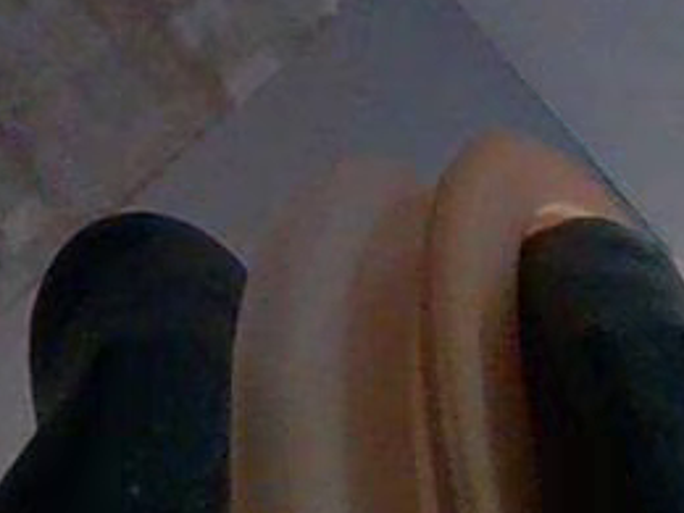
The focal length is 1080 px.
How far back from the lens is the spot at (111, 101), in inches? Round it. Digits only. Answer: 26
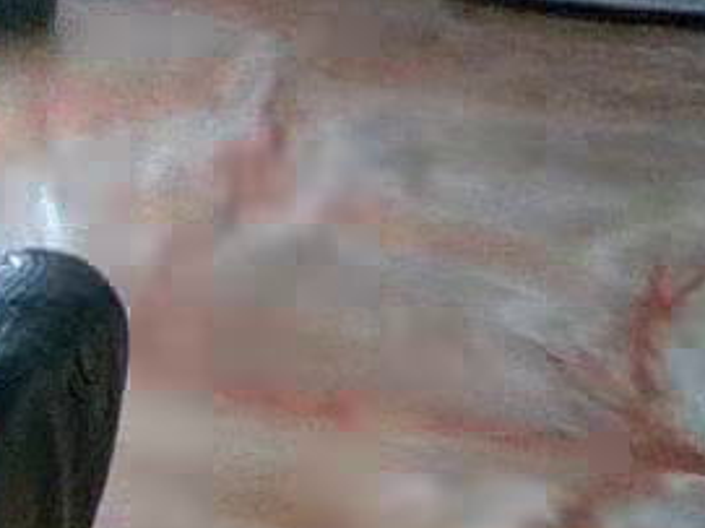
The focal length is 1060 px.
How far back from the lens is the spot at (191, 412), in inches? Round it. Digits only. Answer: 11
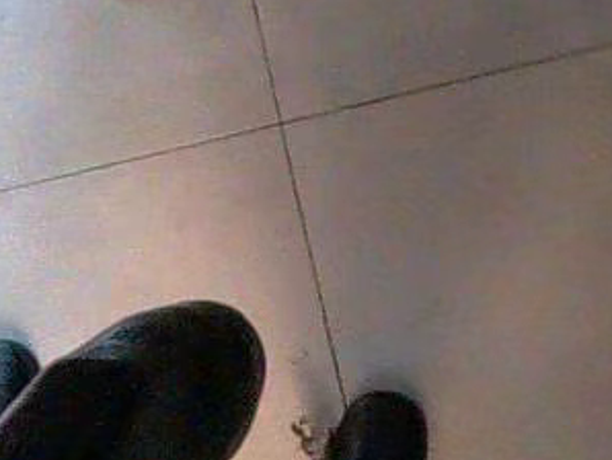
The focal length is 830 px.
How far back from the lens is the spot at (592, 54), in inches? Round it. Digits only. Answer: 24
